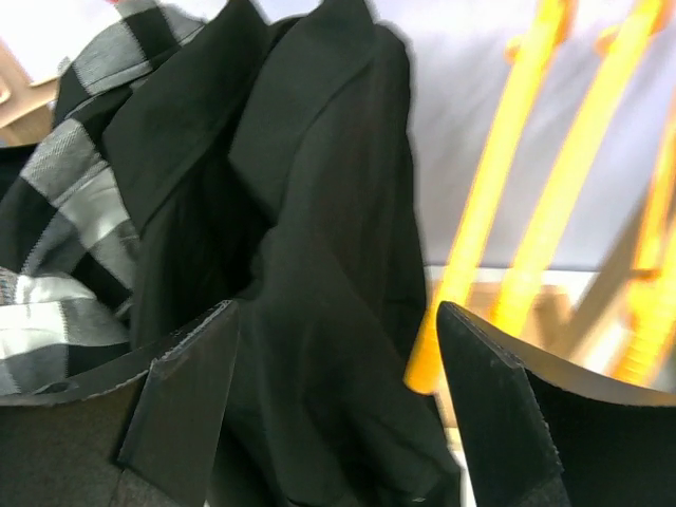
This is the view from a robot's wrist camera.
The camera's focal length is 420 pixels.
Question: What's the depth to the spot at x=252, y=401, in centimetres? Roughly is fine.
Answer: 20 centimetres

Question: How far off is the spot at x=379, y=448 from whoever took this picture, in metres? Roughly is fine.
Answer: 0.28 metres

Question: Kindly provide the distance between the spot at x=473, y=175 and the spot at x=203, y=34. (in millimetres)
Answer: 437 millimetres

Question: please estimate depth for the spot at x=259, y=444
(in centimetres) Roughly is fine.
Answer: 23 centimetres

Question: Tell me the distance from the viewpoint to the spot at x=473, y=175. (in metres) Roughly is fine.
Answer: 0.56 metres

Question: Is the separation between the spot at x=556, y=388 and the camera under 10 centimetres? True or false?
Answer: true

